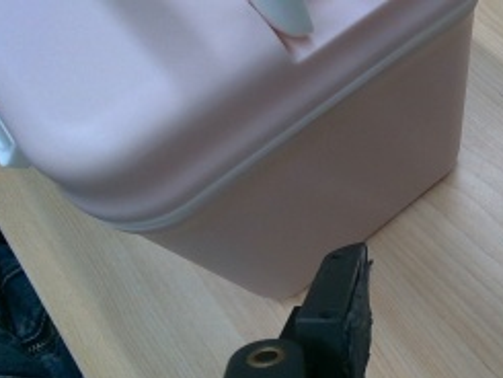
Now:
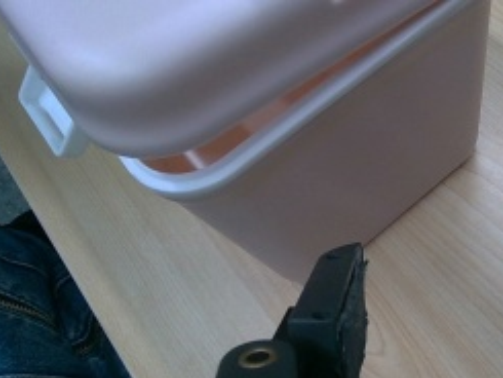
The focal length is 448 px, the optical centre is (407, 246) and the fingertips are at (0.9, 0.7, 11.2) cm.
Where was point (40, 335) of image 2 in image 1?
out of view
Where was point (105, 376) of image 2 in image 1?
[62, 373]
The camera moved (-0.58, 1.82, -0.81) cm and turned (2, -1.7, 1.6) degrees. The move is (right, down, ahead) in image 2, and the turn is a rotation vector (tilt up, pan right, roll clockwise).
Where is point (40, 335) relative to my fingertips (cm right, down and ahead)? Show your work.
Same point in image 1: out of view, so can't triangulate
Depth ≈ 25.5 cm
Right of the camera ≈ -21.2 cm
Down from the camera ≈ 5.2 cm
Offset = (right, down, depth) − fingertips = (-21.2, 5.2, 25.5) − (0.9, 0.7, 11.2) = (-22.1, 4.5, 14.3) cm
Between the fingers? no
